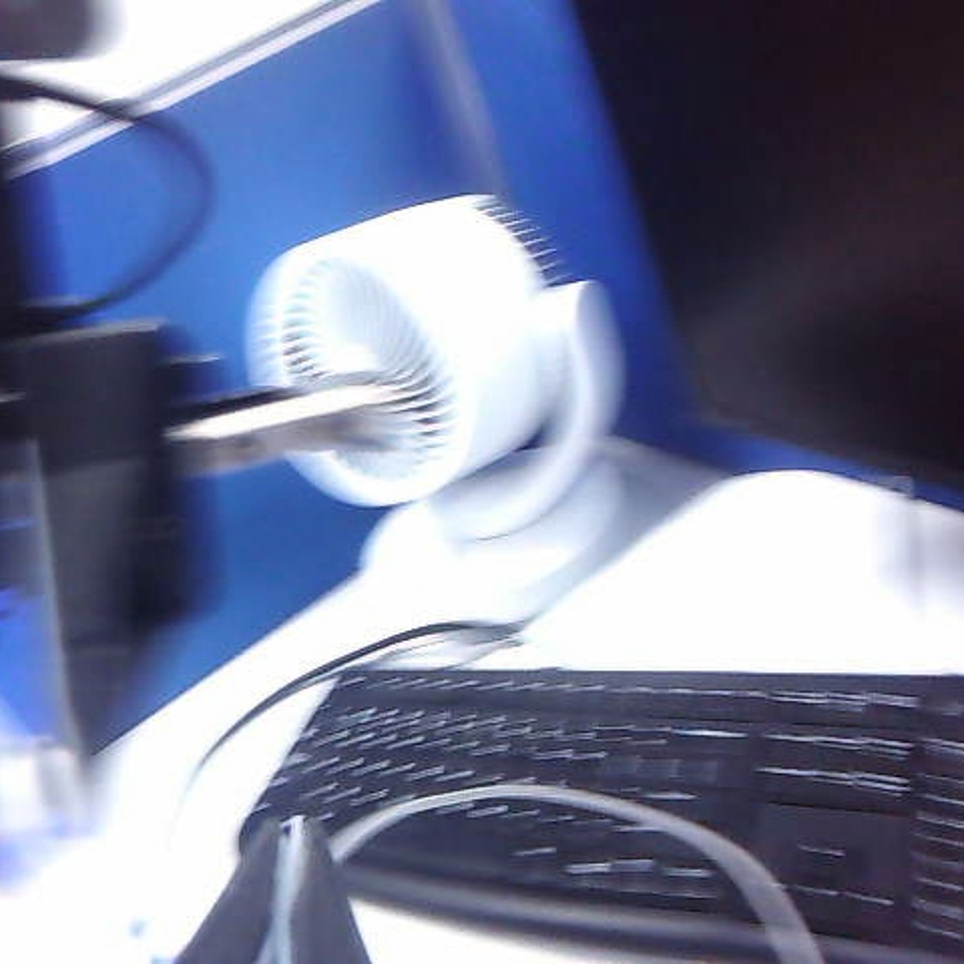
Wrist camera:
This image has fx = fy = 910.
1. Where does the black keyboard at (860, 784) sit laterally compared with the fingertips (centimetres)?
20.9 right
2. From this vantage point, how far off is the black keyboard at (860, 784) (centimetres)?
38.6
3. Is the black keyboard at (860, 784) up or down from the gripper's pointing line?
down
